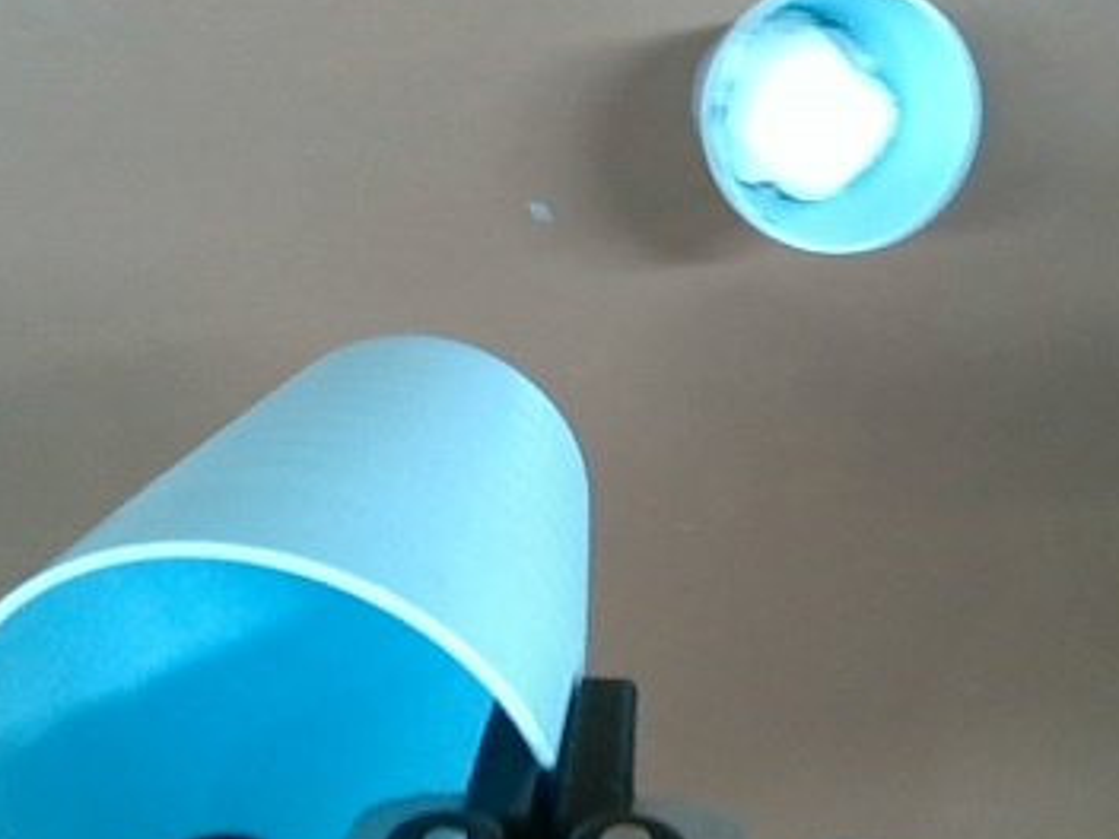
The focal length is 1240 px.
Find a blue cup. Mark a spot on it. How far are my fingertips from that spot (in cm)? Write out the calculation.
Where the fingertips would meet: pixel (565, 794), depth ≈ 16.4 cm
Blue cup: pixel (840, 109), depth ≈ 39.6 cm
Ahead = object depth − fingertip depth = 39.6 − 16.4 = 23.2 cm
Right of the fingertips ≈ 7.4 cm
Down from the fingertips ≈ -13.2 cm
Total distance = √(ahead² + right² + down²) = √(23.2² + 7.4² + (-13.2)²) = 27.7 cm
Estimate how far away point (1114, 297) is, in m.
0.451
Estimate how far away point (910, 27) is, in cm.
35.2
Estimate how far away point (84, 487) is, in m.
0.426
